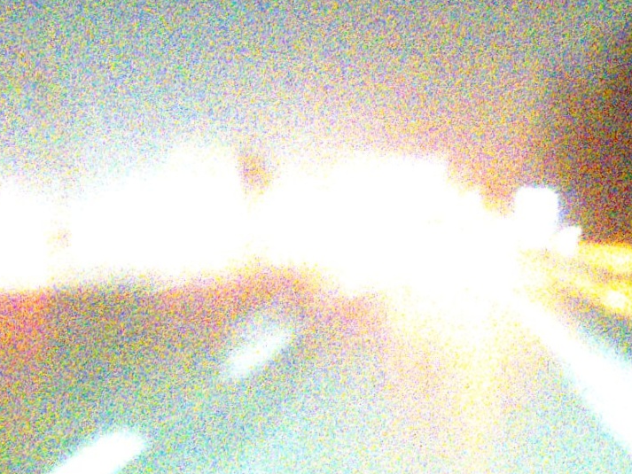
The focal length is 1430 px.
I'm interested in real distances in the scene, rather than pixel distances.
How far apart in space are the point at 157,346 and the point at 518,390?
597cm

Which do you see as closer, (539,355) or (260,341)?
(539,355)

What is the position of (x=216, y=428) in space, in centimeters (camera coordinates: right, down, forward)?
(-73, 135, 1074)

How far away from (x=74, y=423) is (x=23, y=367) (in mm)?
3809

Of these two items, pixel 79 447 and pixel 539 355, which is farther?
pixel 539 355

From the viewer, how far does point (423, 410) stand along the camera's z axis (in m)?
11.5

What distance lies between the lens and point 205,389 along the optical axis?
12.8 m

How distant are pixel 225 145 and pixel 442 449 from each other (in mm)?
41265

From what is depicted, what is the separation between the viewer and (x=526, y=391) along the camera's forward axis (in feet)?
40.8

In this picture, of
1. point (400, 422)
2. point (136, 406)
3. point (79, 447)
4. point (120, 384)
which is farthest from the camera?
point (120, 384)

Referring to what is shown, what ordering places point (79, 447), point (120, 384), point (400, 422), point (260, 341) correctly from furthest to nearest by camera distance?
1. point (260, 341)
2. point (120, 384)
3. point (400, 422)
4. point (79, 447)

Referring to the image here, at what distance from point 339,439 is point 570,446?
160cm

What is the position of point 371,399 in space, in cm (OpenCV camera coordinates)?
(48, 133, 1235)

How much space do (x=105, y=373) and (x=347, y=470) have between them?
5882 millimetres

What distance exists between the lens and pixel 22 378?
14.1 meters

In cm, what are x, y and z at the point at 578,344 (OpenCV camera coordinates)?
(326, 128, 1759)

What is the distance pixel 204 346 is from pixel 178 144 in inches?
1330

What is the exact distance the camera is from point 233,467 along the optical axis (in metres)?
8.84

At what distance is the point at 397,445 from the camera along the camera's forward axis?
32.6 feet

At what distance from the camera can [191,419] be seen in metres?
11.2

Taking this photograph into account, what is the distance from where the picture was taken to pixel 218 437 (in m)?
10.1

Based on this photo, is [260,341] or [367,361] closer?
[367,361]

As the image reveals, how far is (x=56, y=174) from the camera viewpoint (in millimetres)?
64780
